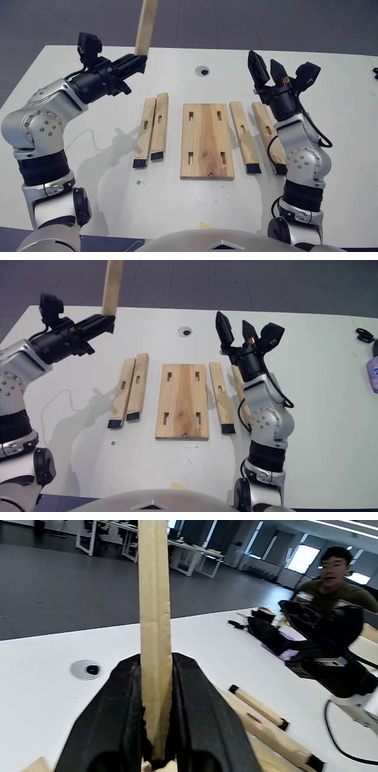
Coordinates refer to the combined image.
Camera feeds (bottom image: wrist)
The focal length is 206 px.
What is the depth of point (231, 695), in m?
0.45
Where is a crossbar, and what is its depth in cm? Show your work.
Location: (154, 619)
Edge pixels: (139, 621), (169, 620)
Size in the image = sqrt((169 - 139)^2 + (621 - 620)^2) = 30 px
Real size ≈ 1.1 cm
Depth = focal length * real size / size in the image = 206 * 1.1 / 30 = 7.6 cm
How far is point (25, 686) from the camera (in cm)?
32.3
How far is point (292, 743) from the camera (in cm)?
37.3
